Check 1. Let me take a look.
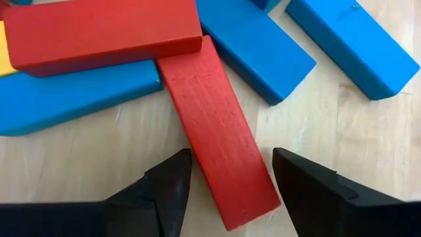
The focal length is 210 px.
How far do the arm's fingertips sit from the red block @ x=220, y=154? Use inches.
0.5
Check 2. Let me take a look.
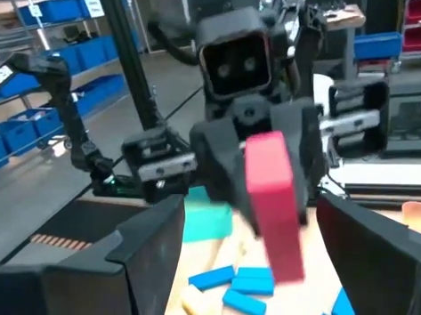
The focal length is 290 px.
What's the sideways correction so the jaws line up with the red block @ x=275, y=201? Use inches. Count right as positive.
+0.3
